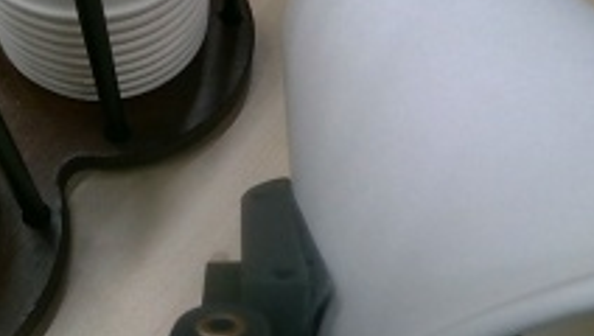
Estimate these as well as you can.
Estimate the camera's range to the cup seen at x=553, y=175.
Estimated at 7.2 cm.

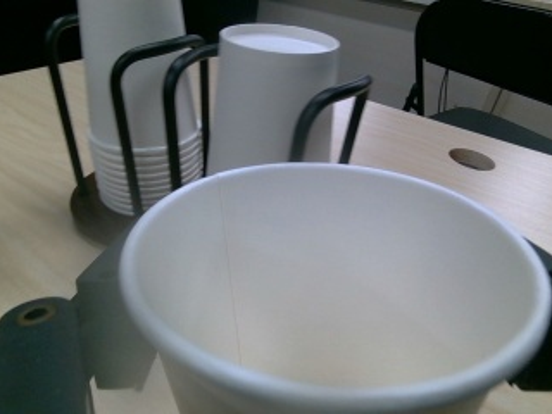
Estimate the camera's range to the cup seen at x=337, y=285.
Estimated at 9.8 cm.

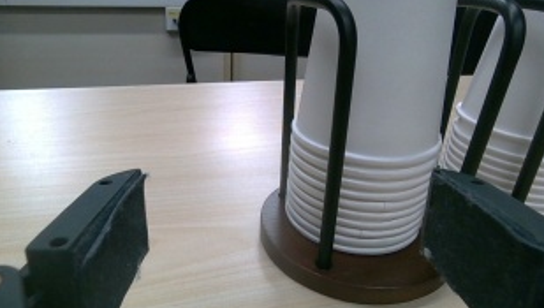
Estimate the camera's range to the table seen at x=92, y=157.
Estimated at 30.2 cm.

